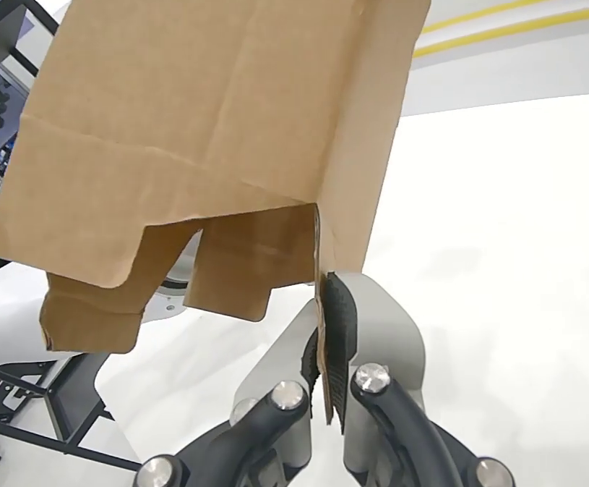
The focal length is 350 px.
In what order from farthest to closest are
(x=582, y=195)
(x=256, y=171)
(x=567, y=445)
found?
(x=582, y=195)
(x=567, y=445)
(x=256, y=171)

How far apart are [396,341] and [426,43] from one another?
246.7 centimetres

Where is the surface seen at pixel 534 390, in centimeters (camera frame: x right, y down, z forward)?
(16.8, 10.5, 21.7)

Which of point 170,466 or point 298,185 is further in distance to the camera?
point 298,185

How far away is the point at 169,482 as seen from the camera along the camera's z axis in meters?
0.064

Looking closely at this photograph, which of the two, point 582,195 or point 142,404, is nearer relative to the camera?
point 582,195

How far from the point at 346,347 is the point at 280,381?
21 millimetres

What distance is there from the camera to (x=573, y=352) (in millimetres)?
218

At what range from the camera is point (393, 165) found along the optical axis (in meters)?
0.482

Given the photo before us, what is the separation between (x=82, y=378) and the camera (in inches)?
36.37

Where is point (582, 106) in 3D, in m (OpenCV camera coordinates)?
(0.315, -0.154, 0.354)

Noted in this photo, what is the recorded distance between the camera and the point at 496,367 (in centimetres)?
24.2

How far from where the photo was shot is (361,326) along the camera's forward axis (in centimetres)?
8.9

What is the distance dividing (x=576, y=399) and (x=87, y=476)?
166.7cm

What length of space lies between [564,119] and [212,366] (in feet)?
1.634

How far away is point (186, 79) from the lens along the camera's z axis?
0.107m

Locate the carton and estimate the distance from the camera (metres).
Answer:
(213,79), 0.105 metres

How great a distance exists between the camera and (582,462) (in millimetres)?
176
